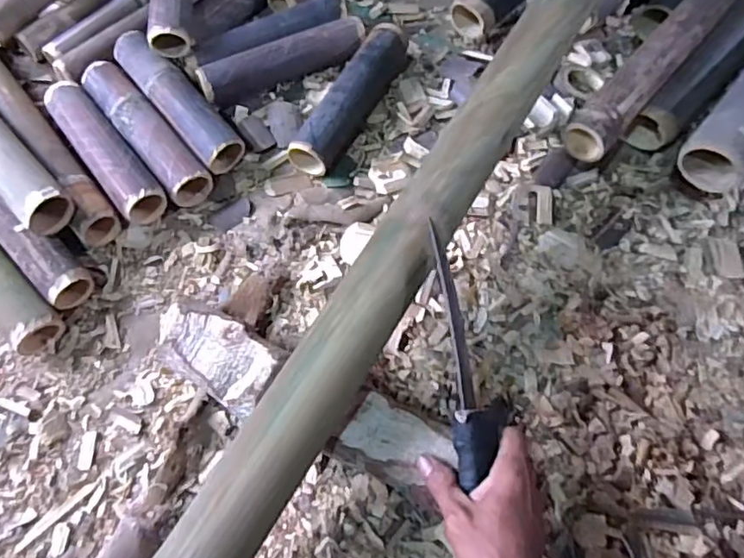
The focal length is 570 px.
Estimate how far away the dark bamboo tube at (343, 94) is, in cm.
80.8
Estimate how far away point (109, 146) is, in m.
0.749
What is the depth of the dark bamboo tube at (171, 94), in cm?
81.2
